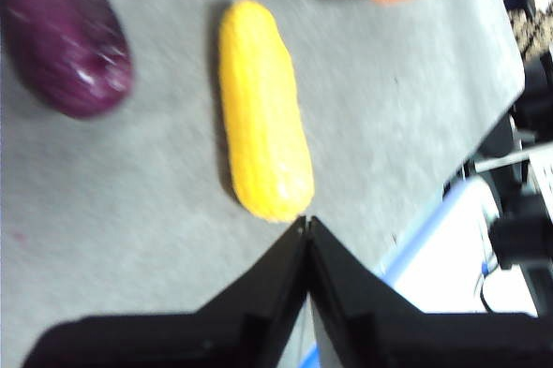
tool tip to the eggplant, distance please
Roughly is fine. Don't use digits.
Thirteen centimetres.
